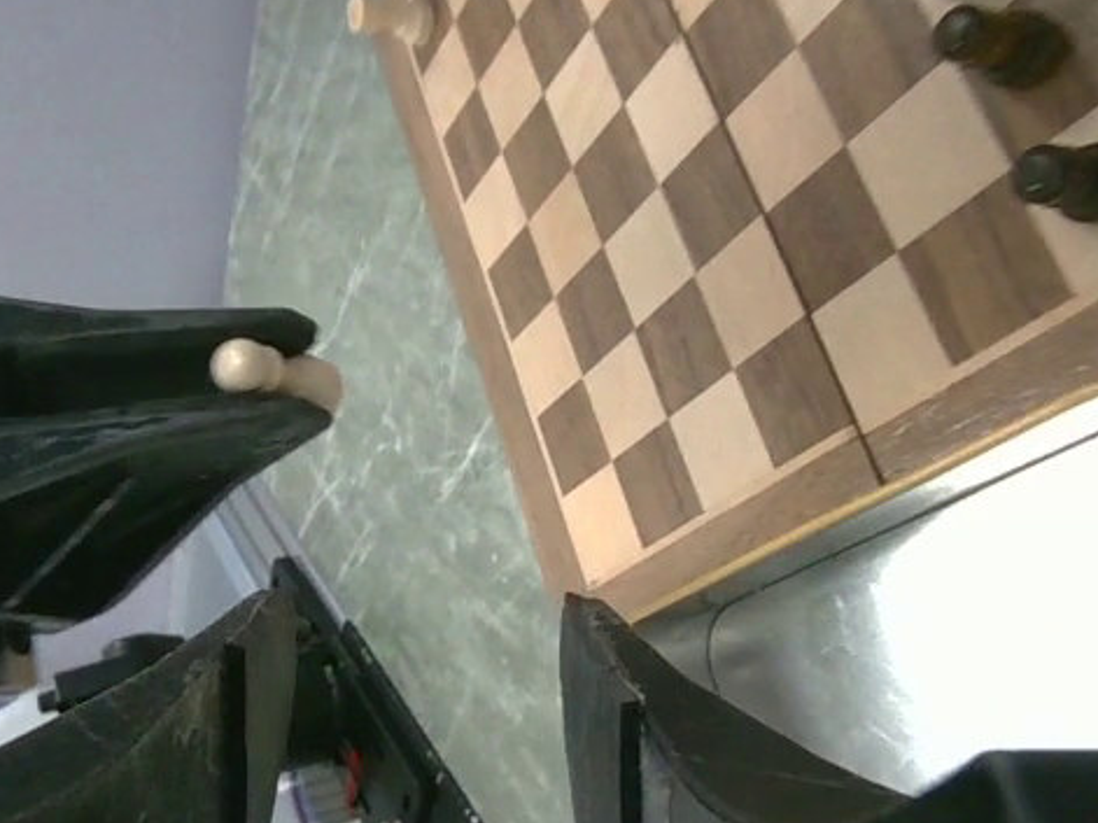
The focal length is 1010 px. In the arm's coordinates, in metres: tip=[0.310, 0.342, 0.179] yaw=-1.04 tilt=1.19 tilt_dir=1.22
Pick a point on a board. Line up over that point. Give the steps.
Board: at (772, 294)
Where the gripper would land: (1027, 539)
Error right in the picture ≈ -0.056 m
Error up in the picture ≈ 0.060 m
Picture right, in the arm's axes = (cos(yaw), sin(yaw)) = (cos(-1.04), sin(-1.04)) = (0.506, -0.862)
Picture up, in the arm's axes = (-sin(yaw), cos(yaw)) = (0.862, 0.506)
Move = error right × picture right + error up × picture up = -0.056 × (0.506, -0.862) + 0.060 × (0.862, 0.506) = (0.023, 0.079) m
Target = tip + move = (0.310, 0.342) + (0.023, 0.079) = (0.333, 0.421) m
Distance to move = √(0.023² + 0.079²) = 0.082 m
Lined up already (within 0.02 m)? 0.082 ≥ 0.02, so no
